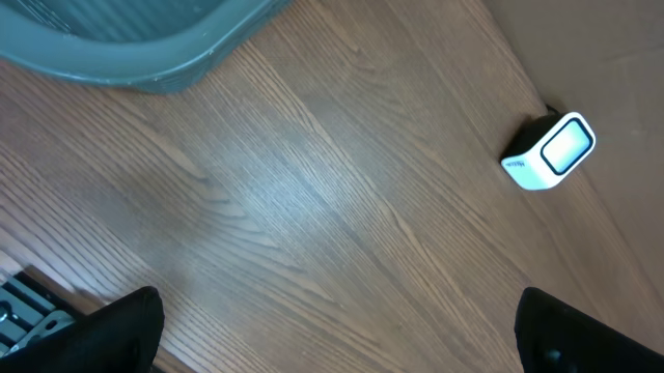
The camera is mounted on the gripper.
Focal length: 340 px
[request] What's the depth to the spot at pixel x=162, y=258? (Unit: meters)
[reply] Estimated at 0.407 meters.
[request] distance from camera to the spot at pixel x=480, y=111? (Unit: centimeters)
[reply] Approximately 58.3 centimeters.
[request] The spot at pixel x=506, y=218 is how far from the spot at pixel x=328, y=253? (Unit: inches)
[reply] Approximately 13.9 inches.
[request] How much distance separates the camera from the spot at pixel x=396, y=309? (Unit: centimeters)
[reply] I'd estimate 53.3 centimeters.
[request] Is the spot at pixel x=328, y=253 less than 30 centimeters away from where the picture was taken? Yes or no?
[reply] No.
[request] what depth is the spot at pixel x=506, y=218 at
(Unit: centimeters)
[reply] Roughly 61.5 centimeters.
